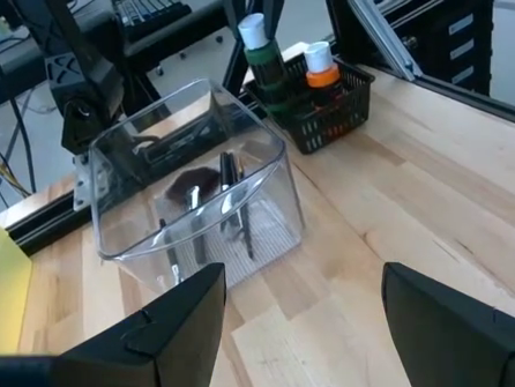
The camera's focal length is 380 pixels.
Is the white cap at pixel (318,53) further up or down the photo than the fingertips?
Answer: In the photo, the white cap at pixel (318,53) appears further up.
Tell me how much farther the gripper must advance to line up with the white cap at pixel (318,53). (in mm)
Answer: I'd say 312 mm.
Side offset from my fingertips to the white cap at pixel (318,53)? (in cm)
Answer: It's 3.6 cm to the right.
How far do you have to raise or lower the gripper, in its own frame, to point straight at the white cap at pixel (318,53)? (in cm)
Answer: Move 7.6 cm up.
